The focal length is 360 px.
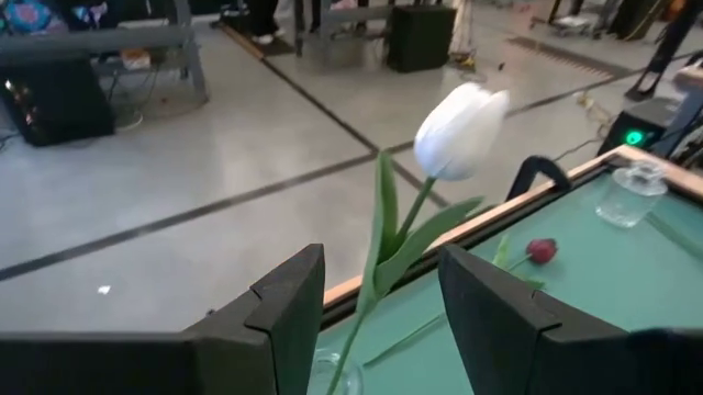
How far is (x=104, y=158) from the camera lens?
220.3 cm

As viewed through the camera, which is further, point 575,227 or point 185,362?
point 575,227

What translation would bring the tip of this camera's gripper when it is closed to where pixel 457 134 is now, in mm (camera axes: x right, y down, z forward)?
(38, -50, 54)

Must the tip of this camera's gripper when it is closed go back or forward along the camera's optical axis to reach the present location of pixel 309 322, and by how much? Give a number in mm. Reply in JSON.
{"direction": "back", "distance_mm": 27}

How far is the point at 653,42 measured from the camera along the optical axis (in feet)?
15.86

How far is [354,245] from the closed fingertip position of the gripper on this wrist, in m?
1.64

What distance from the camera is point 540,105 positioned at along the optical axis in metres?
3.11

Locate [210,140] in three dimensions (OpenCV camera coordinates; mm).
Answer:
(-974, -405, 2410)

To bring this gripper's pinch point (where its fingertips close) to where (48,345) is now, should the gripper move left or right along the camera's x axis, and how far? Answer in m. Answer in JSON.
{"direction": "left", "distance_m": 0.040}

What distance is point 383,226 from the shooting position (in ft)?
0.64

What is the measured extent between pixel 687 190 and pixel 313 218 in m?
1.47

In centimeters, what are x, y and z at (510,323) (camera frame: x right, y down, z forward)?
(3.0, 2.4, 6.8)

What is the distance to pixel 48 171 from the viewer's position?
2.07m

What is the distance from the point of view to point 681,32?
295.3cm

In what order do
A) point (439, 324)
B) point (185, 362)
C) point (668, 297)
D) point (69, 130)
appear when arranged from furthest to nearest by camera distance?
point (69, 130)
point (668, 297)
point (439, 324)
point (185, 362)

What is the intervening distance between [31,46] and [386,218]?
2.83 m

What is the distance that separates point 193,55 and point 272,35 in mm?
1748

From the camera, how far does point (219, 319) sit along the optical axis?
0.06 metres

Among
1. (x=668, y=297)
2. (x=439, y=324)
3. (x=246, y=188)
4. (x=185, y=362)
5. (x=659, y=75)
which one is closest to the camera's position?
(x=185, y=362)

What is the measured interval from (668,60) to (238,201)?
3.77 meters

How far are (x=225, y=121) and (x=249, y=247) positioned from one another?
1.34 meters

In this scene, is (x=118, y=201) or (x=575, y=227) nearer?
(x=575, y=227)

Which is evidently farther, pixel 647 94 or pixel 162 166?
pixel 647 94

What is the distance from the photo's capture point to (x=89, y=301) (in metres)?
1.42

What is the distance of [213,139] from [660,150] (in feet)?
8.07

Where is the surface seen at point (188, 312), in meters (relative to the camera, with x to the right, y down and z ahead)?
(-0.656, 0.444, 1.403)

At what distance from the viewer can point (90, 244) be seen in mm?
1652
